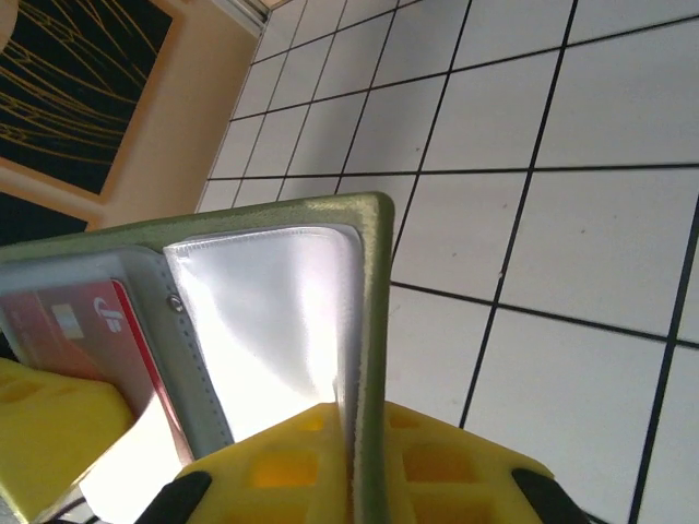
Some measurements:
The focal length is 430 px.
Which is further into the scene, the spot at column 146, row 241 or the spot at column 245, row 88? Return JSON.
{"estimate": "spot at column 245, row 88"}
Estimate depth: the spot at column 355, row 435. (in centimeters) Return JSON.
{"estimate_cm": 7.2}
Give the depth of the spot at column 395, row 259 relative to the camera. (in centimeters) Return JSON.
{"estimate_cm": 36.5}
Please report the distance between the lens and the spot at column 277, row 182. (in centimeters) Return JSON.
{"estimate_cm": 52.5}
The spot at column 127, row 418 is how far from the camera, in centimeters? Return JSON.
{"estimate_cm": 12.7}
